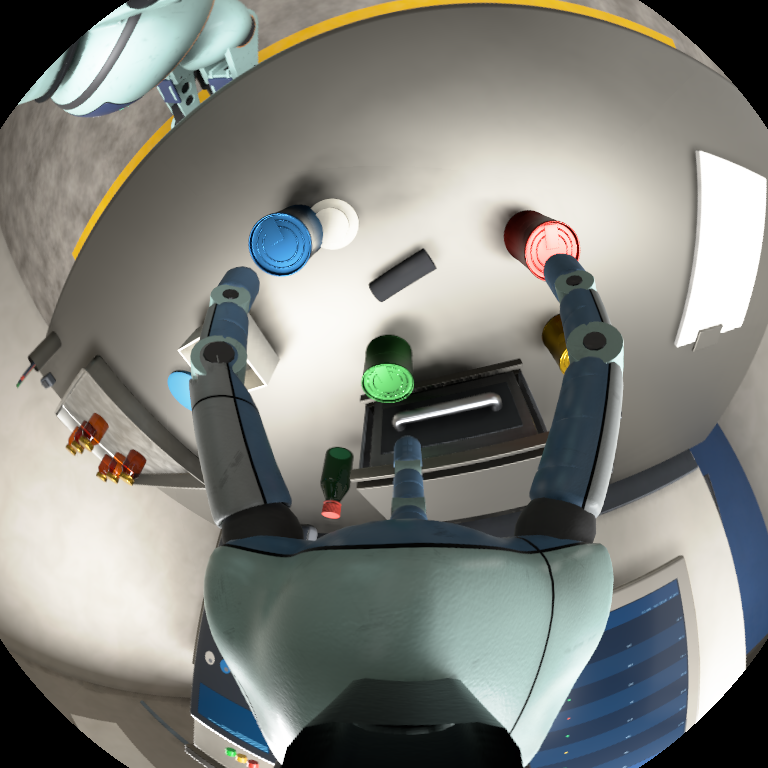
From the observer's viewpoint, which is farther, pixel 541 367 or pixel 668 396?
pixel 668 396

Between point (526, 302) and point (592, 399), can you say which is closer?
point (592, 399)

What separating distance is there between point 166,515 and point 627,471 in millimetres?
3946

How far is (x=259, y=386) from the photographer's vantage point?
33.9 centimetres

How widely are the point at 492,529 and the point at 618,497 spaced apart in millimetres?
453

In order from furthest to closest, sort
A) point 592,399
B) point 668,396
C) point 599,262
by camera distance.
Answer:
point 668,396 → point 599,262 → point 592,399

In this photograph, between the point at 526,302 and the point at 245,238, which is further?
the point at 526,302

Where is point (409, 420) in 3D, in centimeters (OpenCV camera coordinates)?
(3.1, 4.4, 33.6)

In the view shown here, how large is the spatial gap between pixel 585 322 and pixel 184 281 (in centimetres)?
41.4

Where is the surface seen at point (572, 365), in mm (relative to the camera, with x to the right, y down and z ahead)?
(51, -5, 63)

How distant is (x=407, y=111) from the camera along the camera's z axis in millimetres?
168

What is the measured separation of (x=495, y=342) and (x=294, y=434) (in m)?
0.382

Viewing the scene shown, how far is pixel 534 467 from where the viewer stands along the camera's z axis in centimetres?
28.6

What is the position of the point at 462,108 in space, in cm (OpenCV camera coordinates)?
(7.3, -25.8, 16.1)

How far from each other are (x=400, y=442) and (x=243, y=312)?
12.9cm

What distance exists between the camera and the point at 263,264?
228 mm

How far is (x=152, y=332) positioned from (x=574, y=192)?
0.620 m

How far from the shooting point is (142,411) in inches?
18.46

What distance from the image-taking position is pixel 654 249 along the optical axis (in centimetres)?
21.5

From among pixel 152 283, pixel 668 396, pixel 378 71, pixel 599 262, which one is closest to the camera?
pixel 378 71

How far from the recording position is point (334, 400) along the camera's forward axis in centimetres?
43.0

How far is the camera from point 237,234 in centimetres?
25.4

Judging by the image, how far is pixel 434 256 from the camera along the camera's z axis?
273 millimetres
